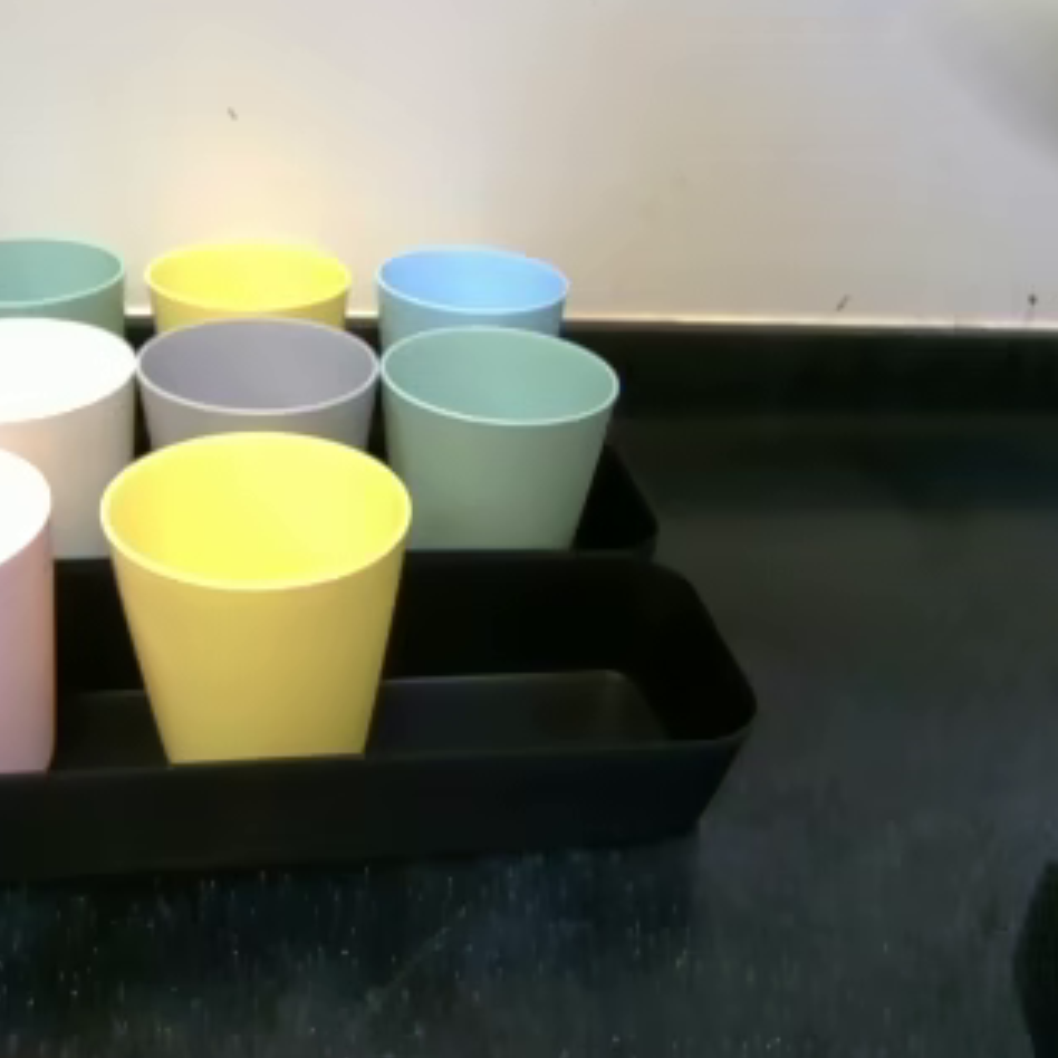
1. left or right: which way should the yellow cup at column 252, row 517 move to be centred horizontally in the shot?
Right
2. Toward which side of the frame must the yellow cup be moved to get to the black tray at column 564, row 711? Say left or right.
Right
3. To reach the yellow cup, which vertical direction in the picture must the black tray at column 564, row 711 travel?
Up
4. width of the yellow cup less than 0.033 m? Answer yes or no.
No
